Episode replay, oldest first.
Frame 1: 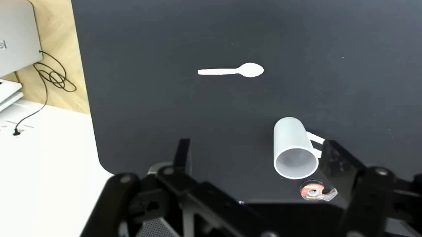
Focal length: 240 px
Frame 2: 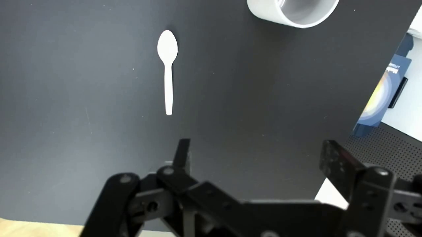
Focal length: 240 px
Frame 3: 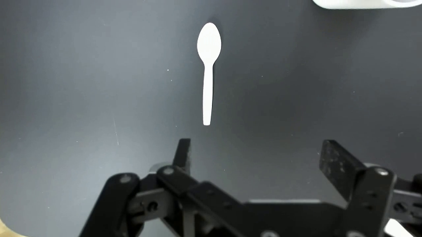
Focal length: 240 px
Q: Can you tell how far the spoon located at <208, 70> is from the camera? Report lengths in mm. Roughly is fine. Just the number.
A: 340
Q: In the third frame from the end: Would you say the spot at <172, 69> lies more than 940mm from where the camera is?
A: No
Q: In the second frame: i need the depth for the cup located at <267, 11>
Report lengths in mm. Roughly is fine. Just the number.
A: 308
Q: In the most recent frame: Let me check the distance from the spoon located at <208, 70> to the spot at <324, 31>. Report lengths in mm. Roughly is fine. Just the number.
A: 170
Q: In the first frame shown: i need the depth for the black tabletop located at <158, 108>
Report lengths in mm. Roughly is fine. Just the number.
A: 628
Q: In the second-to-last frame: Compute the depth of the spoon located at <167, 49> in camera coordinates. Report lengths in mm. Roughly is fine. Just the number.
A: 391
